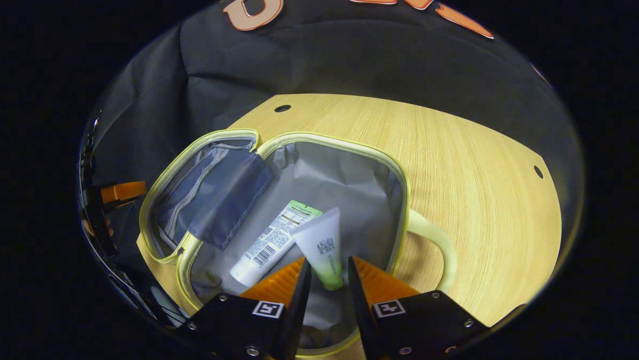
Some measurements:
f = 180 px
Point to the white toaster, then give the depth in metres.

not in view

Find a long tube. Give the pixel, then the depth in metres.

(271,243), 0.180 metres

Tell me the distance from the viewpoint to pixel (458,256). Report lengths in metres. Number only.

0.150

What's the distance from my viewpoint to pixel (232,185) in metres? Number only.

0.185

